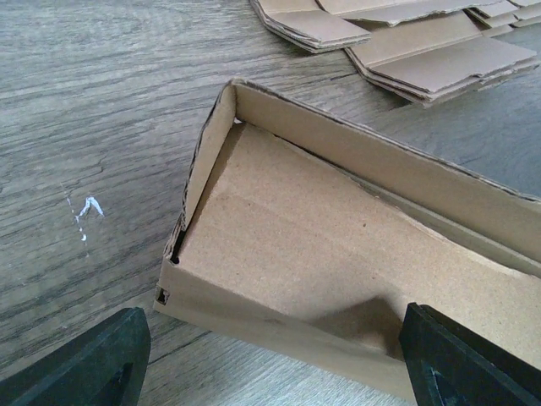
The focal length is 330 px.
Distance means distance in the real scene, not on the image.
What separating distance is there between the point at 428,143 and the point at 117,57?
0.771 ft

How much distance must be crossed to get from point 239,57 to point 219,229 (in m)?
0.181

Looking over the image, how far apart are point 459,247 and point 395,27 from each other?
261 millimetres

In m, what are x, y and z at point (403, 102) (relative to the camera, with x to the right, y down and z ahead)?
(0.109, -0.086, 0.276)

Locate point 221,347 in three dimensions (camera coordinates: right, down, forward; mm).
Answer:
(-26, 70, 164)

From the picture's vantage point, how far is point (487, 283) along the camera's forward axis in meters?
0.113

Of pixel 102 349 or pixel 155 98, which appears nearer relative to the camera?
pixel 102 349

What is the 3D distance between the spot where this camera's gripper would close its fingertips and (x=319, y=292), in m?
0.016

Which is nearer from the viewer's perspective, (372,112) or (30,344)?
(30,344)

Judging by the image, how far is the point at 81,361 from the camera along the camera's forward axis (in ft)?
0.209

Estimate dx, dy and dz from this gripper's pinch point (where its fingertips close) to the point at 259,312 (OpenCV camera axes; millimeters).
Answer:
(-5, -2, 5)

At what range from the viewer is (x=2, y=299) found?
0.469 ft

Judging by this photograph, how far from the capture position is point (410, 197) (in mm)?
112

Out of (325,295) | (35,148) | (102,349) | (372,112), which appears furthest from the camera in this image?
(372,112)

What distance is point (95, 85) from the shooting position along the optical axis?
0.193 meters

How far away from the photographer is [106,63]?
200 mm

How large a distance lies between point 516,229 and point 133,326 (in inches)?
4.71

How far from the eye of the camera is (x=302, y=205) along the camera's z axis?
105mm

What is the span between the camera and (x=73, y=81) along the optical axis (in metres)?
0.189

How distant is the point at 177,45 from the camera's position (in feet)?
0.731

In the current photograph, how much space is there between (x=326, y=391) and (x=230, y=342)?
0.058m

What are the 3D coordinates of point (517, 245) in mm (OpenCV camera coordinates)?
(84, 14, 113)

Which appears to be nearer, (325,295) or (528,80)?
(325,295)

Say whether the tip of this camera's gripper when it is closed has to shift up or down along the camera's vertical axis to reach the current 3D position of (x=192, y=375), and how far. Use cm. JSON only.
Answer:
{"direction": "down", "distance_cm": 4.6}

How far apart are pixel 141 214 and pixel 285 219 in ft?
0.340

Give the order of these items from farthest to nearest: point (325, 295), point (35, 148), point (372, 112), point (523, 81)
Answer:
point (523, 81) > point (372, 112) > point (35, 148) > point (325, 295)

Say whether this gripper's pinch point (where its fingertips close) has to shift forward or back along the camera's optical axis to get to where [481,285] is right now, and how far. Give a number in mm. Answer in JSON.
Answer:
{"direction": "forward", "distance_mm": 17}
